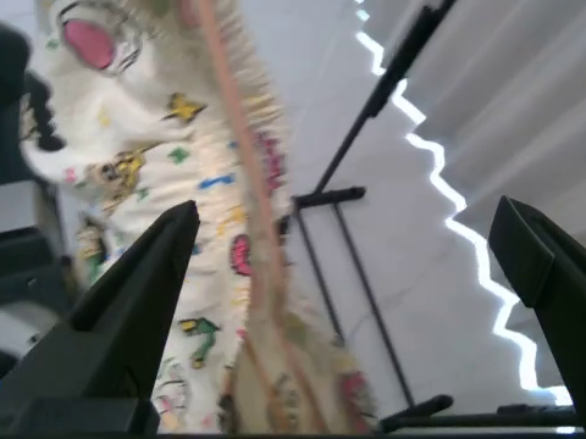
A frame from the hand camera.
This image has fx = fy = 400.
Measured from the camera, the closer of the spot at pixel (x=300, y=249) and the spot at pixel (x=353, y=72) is the spot at pixel (x=300, y=249).
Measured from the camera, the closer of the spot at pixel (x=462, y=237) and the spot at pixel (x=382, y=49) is the spot at pixel (x=462, y=237).
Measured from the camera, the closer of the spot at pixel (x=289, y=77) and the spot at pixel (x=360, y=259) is the spot at pixel (x=360, y=259).
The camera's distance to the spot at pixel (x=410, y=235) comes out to 1.4 m.
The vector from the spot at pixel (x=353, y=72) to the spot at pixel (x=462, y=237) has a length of 0.8 m.
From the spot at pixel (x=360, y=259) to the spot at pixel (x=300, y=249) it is 0.2 m.
